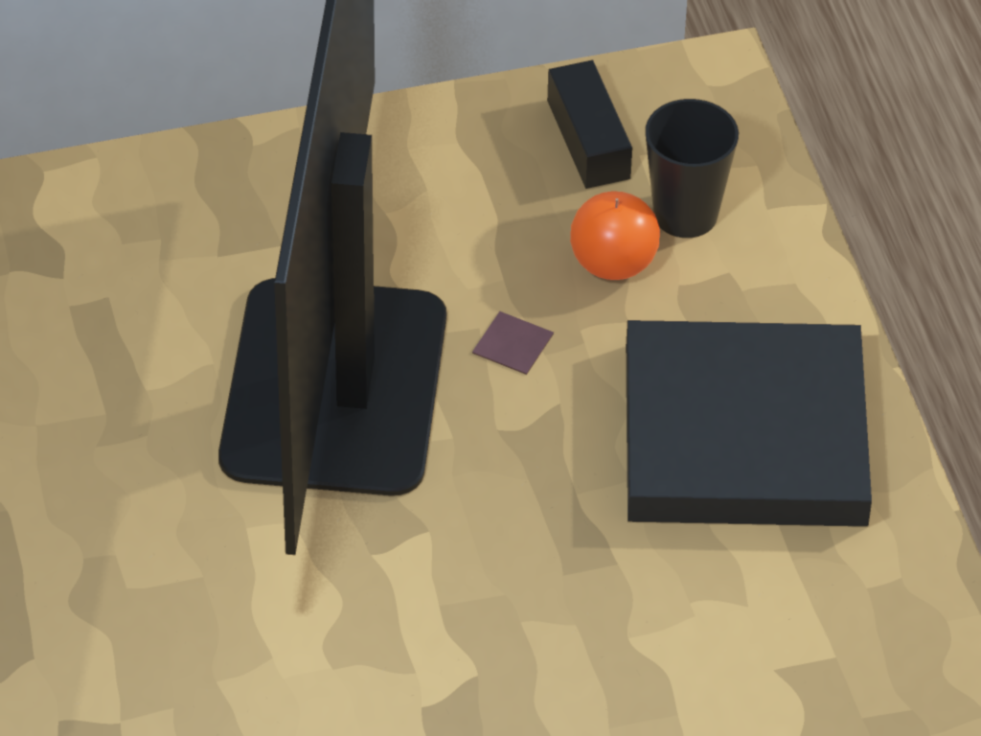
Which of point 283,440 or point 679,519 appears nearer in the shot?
point 283,440

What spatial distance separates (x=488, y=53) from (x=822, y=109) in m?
0.647

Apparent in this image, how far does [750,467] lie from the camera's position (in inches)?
126.45

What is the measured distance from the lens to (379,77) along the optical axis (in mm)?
3837

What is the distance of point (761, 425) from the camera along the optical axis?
324.1 centimetres

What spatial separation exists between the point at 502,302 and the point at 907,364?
88.5 cm

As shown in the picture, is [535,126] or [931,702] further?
[535,126]

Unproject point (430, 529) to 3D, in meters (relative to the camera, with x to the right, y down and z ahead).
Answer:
(-0.048, 0.131, 3.209)

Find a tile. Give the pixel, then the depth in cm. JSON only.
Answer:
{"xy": [513, 342], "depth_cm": 333.7}

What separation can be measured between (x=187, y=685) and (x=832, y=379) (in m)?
0.596

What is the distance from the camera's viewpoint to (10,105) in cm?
373.9

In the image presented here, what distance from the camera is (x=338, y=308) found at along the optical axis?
10.447ft

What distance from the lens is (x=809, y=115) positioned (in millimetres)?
4375

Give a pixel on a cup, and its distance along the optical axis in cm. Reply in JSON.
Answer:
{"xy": [689, 164], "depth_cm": 333.5}

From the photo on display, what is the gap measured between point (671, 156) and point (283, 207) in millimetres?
339

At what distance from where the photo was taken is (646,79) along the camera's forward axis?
354.3 cm

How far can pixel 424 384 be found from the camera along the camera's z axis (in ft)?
10.811

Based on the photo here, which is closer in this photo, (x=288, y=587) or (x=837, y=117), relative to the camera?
(x=288, y=587)

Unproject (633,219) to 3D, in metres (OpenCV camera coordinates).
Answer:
(0.121, -0.125, 3.342)
